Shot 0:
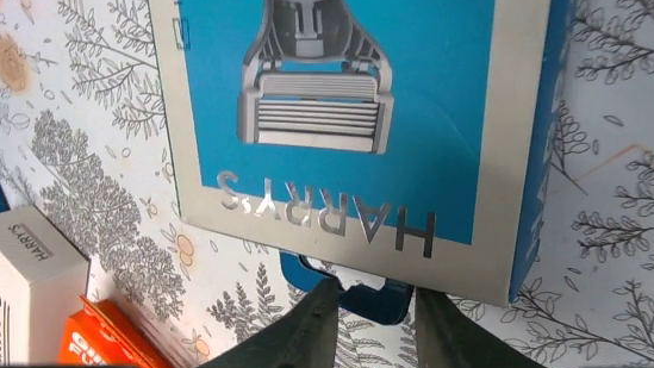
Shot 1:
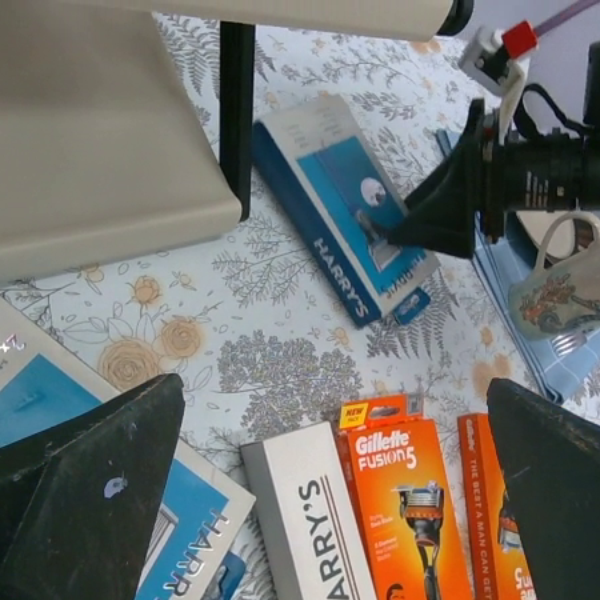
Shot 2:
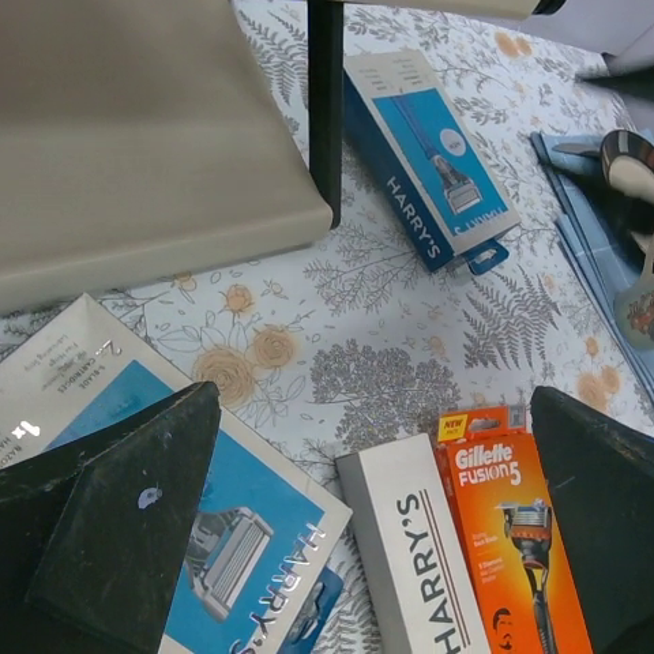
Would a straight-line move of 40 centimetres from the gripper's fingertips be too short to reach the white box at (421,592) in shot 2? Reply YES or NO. NO
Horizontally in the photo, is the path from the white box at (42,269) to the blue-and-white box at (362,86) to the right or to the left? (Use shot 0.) right
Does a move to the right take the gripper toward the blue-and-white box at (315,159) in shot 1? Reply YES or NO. NO
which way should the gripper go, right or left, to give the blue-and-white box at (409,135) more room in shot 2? left
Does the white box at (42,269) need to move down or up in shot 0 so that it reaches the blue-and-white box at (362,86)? up
